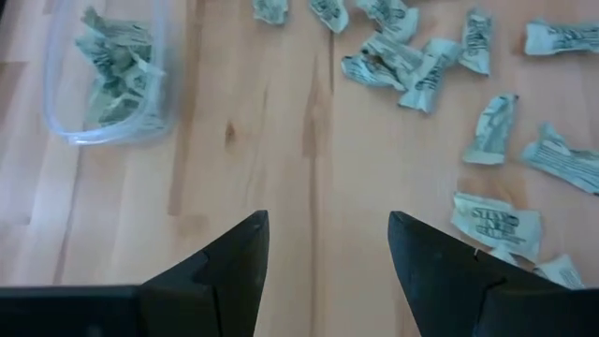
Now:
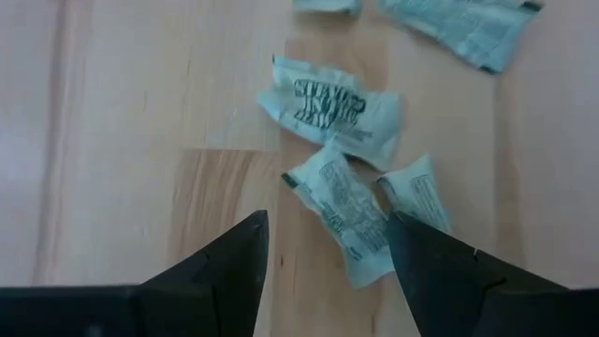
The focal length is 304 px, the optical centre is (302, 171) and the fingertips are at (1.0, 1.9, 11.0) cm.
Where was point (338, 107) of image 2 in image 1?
[503, 224]
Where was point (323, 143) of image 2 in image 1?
[496, 247]
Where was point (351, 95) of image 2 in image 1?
[509, 215]
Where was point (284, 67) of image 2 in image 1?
[463, 199]
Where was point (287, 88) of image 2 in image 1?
[467, 212]
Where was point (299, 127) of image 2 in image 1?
[481, 237]
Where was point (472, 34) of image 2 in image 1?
[584, 175]
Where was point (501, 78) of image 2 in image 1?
out of view
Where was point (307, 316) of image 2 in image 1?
out of view
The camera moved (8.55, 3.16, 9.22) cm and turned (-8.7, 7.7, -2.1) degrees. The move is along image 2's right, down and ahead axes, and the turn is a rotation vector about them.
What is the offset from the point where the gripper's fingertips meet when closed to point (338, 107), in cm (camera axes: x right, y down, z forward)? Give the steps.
Same point in image 1: (503, 224)
Lens distortion: small
With the camera's turn undone = (503, 224) rotated by (8.7, -7.7, 2.1) degrees = (445, 181)
Disparity in x = 445 − 338 = 107 px
Pixels from centre = 445 − 302 = 143 px
Depth = (focal length × move right − pixels from centre × move ahead) ÷ disparity = (304 × 8.55 − 143 × 9.22) ÷ 107 = (2599.2 − 1318.46) ÷ 107 = 1280.74 ÷ 107 = 12.0 cm
Right of the camera = (x − centre x) × depth ÷ focal length = (338 − 302) × 12.0 ÷ 304 = 1.4 cm
Down from the camera = (y − centre y) × depth ÷ focal length = (107 − 171) × 12.0 ÷ 304 = -2.5 cm
Offset = (right, down, depth) − fingertips = (1.4, -2.5, 12.0) − (1.0, 1.9, 11.0) = (0.4, -4.4, 1.0) cm
Between the fingers? no
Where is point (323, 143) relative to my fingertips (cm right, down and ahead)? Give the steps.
Same point in image 1: (496, 247)
Lens distortion: small
With the camera's turn undone = (496, 247) rotated by (8.7, -7.7, 2.1) degrees = (437, 201)
Disparity in x = 437 − 323 = 114 px
Pixels from centre = 437 − 302 = 135 px
Depth = (focal length × move right − pixels from centre × move ahead) ÷ disparity = (304 × 8.55 − 135 × 9.22) ÷ 114 = (2599.2 − 1244.7) ÷ 114 = 1354.5 ÷ 114 = 11.9 cm
Right of the camera = (x − centre x) × depth ÷ focal length = (323 − 302) × 11.9 ÷ 304 = 0.8 cm
Down from the camera = (y − centre y) × depth ÷ focal length = (143 − 171) × 11.9 ÷ 304 = -1.1 cm
Offset = (right, down, depth) − fingertips = (0.8, -1.1, 11.9) − (1.0, 1.9, 11.0) = (-0.2, -3.0, 0.9) cm
Between the fingers? no
